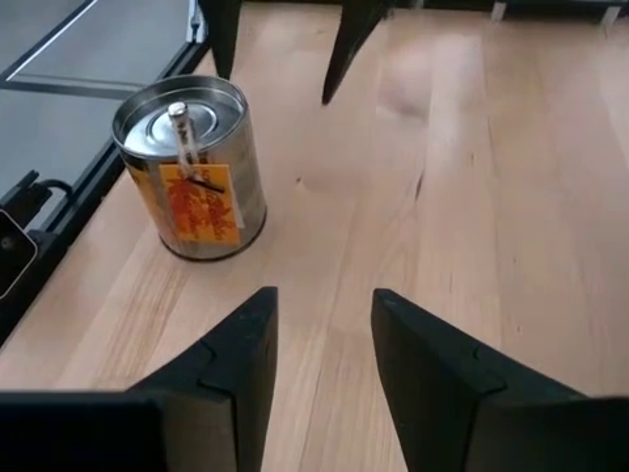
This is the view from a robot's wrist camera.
Input: To get the metal lid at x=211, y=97 out of the picture by the shortest sideways route, do I slide it left or right?
[A] right [B] left
Output: [B]
Input: Ignoring the half of the frame that the metal lid is in, which half remains to look at, left or right?
[A] right [B] left
Output: [A]
